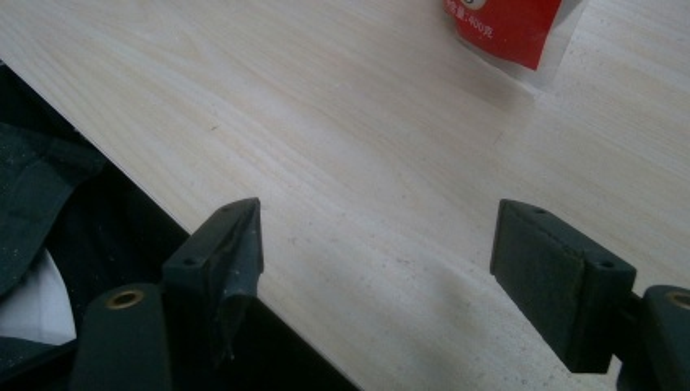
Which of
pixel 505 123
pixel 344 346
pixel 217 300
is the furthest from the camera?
pixel 505 123

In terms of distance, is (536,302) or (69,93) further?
(69,93)

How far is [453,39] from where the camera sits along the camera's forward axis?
18.1cm

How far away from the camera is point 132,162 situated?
0.499 ft

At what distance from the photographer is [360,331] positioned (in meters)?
0.12

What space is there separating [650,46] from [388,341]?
0.618 ft

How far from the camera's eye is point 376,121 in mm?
158

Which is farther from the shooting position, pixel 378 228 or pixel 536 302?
pixel 378 228

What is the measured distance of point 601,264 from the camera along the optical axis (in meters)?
0.07

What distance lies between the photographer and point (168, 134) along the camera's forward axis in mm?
159

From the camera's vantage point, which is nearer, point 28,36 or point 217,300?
point 217,300

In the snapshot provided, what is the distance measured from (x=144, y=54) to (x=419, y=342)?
190mm

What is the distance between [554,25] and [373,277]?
118mm

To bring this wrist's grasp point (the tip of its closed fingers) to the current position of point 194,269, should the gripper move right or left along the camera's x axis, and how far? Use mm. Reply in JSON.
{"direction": "left", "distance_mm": 35}

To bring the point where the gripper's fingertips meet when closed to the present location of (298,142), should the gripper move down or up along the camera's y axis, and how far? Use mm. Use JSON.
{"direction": "up", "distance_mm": 32}

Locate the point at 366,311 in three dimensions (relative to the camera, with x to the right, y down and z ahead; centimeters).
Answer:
(0.8, 3.9, 12.0)

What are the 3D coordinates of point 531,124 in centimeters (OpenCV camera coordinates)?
(8.2, -3.1, 15.3)

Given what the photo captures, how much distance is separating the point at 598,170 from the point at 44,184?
1.002ft

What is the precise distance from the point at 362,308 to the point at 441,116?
0.299 ft

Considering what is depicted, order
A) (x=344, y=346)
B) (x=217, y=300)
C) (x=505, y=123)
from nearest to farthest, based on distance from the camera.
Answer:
1. (x=217, y=300)
2. (x=344, y=346)
3. (x=505, y=123)

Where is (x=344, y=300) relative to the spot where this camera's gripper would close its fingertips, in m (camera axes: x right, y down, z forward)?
(-0.009, 0.028, 0.010)

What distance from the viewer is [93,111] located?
0.17 metres

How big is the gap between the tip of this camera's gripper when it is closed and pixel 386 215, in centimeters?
2.5

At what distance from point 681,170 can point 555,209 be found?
0.181ft

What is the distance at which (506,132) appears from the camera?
152 millimetres

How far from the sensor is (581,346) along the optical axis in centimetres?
6.7

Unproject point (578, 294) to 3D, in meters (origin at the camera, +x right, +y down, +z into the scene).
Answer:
(0.045, 0.019, 0.067)
